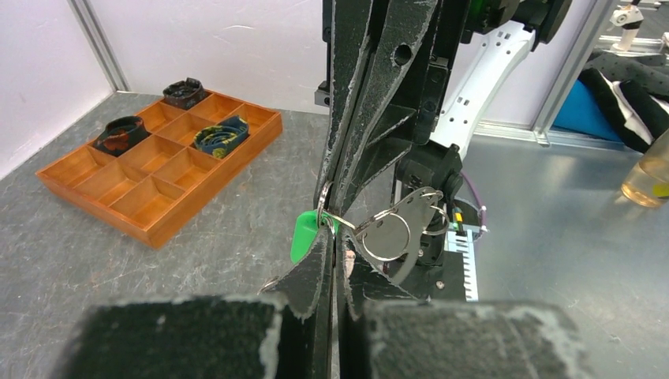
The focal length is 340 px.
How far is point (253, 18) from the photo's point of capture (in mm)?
697

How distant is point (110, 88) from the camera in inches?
33.17

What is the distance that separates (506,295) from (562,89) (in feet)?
1.463

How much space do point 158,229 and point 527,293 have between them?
1.766ft

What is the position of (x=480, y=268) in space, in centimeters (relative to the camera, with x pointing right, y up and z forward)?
(20.6, -11.5, 50.0)

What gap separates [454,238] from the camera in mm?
540

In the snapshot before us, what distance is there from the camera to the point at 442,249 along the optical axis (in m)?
0.512

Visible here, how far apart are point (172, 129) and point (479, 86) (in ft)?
1.852

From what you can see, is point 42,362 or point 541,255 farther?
point 541,255

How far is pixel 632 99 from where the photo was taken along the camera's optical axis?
645mm

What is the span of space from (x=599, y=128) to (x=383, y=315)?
86.5 centimetres

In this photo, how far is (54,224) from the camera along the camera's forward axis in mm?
546

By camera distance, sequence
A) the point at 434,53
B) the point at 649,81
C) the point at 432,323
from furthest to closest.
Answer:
1. the point at 649,81
2. the point at 434,53
3. the point at 432,323

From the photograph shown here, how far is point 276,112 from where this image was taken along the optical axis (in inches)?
27.23

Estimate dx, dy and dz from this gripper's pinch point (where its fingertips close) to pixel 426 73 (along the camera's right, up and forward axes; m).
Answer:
(0.046, 0.078, 0.024)

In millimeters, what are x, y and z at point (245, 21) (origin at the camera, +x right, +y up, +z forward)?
(-196, 351, 705)

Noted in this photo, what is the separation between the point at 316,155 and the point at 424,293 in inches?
13.34

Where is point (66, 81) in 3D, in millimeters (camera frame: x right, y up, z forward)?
(-598, 239, 739)

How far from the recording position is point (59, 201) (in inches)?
22.80

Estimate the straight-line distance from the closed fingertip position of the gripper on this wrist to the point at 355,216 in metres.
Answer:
0.420

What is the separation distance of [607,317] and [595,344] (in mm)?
51

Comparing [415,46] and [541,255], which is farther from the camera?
[541,255]

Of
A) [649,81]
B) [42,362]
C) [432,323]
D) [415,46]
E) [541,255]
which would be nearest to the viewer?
[432,323]

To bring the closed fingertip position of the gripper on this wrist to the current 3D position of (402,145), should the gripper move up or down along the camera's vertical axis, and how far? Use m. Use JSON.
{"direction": "up", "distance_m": 0.045}

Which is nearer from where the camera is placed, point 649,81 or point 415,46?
point 415,46

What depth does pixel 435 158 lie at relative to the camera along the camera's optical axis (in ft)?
1.482

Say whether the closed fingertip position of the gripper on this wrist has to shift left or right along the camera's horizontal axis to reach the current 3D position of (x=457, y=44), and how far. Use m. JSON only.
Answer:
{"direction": "right", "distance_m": 0.064}
